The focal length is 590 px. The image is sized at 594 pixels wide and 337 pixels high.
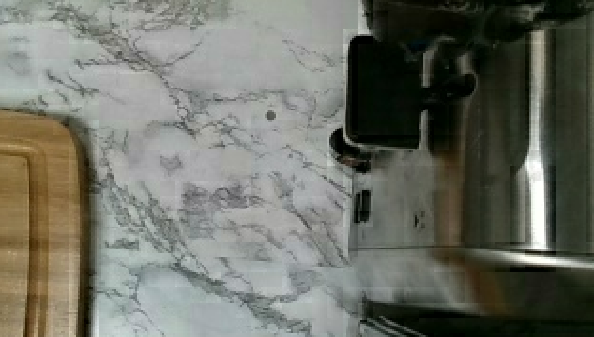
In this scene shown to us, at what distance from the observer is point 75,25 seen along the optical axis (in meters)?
0.348

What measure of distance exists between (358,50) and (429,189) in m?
0.054

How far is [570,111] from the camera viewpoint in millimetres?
174

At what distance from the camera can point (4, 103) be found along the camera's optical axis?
0.338 m

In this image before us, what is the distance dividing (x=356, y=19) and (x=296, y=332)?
0.630 feet

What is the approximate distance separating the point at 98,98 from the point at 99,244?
83 millimetres

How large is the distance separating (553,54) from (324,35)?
0.201m

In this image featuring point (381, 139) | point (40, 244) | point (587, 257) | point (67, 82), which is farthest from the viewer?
point (67, 82)

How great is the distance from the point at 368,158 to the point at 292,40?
0.106 meters

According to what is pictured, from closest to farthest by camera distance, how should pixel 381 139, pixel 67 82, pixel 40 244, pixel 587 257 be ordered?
pixel 587 257 < pixel 381 139 < pixel 40 244 < pixel 67 82

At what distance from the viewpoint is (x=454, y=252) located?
19.0 centimetres

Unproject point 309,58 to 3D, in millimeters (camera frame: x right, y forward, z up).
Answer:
(8, 359, 68)

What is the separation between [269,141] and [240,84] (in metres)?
0.038

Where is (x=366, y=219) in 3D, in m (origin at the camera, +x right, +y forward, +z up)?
(0.034, 0.284, -0.025)

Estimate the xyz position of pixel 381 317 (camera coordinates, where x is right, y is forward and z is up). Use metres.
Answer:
(0.043, 0.295, -0.075)

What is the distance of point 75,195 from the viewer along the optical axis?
1.038 feet

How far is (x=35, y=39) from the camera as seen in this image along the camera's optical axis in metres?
0.345

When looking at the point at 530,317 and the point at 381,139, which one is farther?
the point at 381,139

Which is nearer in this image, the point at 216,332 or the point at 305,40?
the point at 216,332

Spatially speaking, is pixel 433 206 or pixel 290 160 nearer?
pixel 433 206

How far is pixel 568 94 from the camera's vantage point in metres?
0.174

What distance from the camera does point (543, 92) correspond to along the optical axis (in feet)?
0.578

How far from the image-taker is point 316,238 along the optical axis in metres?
0.344
